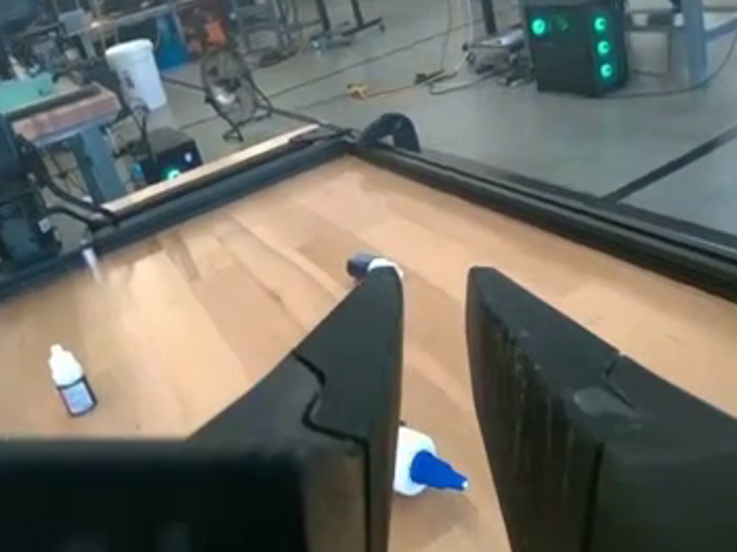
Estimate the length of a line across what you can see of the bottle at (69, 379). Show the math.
Actual size ≈ 5.0 cm
Edges: (52, 345), (86, 413)
Size in the image = √((86 - 52)² + (413 - 345)²) = 76 px
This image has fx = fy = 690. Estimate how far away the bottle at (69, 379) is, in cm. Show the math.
Distance = focal length · actual size / size in the image = 690 · 5.0 / 76 = 45.4 cm
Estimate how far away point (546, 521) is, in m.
0.07
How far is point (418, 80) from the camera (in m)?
4.26
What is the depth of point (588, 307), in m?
0.42
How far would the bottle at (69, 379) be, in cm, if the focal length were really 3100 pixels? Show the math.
Distance = focal length · actual size / size in the image = 3100 · 5.0 / 76 = 203.9 cm
